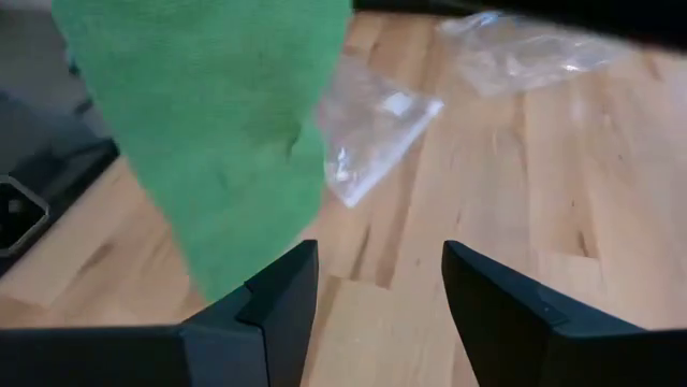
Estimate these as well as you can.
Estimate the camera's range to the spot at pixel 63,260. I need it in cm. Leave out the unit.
25.6
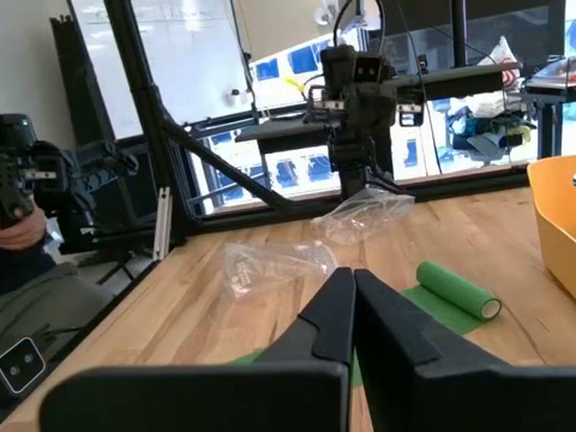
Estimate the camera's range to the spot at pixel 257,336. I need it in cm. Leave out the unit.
43.0
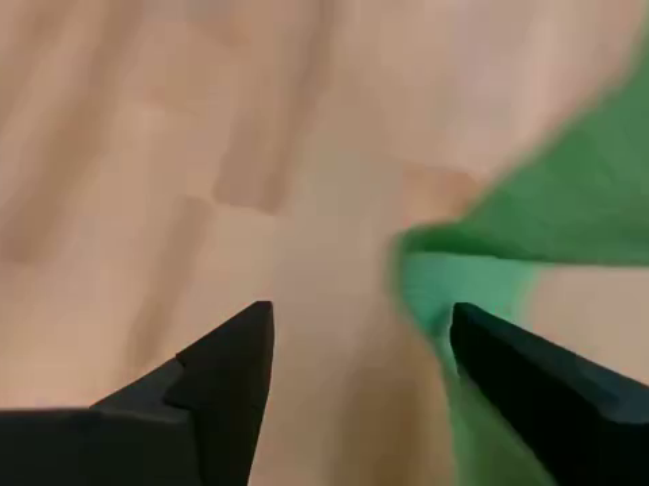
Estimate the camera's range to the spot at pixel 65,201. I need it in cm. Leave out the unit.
20.1
